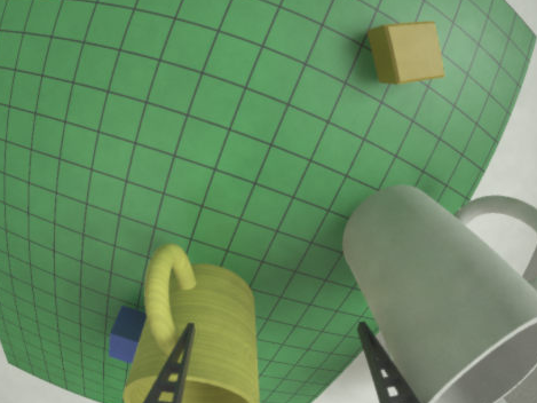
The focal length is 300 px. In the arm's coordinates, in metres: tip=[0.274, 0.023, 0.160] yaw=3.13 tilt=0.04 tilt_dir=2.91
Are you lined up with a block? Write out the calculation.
Block: at (407, 52)
Where the gripper would land: (267, 245)
Offset right in the image ≈ 0.060 m
Offset up in the image ≈ 0.112 m
Image right, in the arm's axes = (cos(yaw), sin(yaw)) = (cos(3.13), sin(3.13)) = (-1.000, 0.012)
Image up, in the arm's axes = (-sin(yaw), cos(yaw)) = (-0.012, -1.000)
Move = offset right · image right + offset up · image up = 0.060 · (-1.000, 0.012) + 0.112 · (-0.012, -1.000) = (-0.061, -0.111) m
Goal = tip + move = (0.274, 0.023) + (-0.061, -0.111) = (0.213, -0.088) m
Length of the move = √((-0.061)² + (-0.111)²) = 0.127 m
Lined up (within 0.02 m)? 0.127 ≥ 0.02, so no
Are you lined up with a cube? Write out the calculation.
Cube: at (126, 333)
Where the gripper would land: (267, 245)
Offset right in the image ≈ -0.091 m
Offset up in the image ≈ -0.054 m
Image right, in the arm's axes = (cos(yaw), sin(yaw)) = (cos(3.13), sin(3.13)) = (-1.000, 0.012)
Image up, in the arm's axes = (-sin(yaw), cos(yaw)) = (-0.012, -1.000)
Move = offset right · image right + offset up · image up = -0.091 · (-1.000, 0.012) + (-0.054) · (-0.012, -1.000) = (0.092, 0.053) m
Goal = tip + move = (0.274, 0.023) + (0.092, 0.053) = (0.366, 0.076) m
Length of the move = √(0.092² + 0.053²) = 0.106 m
Lined up (within 0.02 m)? 0.106 ≥ 0.02, so no
